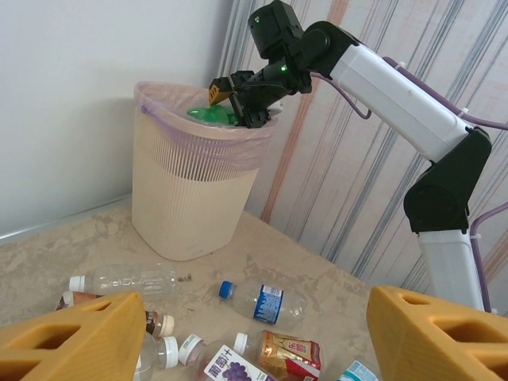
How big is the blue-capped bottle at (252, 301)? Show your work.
True size ≈ 15.4 cm
Edges: (219, 293), (303, 314)
Size in the image = √((303 − 219)² + (314 − 293)²) = 87 px
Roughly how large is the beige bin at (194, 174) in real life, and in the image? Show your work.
True size ≈ 37.7 cm
Edges: (200, 255), (204, 89)
Size in the image = √((204 − 200)² + (255 − 89)²) = 166 px
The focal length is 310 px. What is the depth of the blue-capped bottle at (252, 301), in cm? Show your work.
Depth = focal length × true size ÷ size in the image = 310 × 15.4 ÷ 87 = 54.9 cm
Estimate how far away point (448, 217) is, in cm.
36.6
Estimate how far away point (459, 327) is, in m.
0.07
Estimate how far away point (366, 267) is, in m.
0.80
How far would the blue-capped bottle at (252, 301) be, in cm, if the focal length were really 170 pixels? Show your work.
Depth = focal length × true size ÷ size in the image = 170 × 15.4 ÷ 87 = 30.1 cm
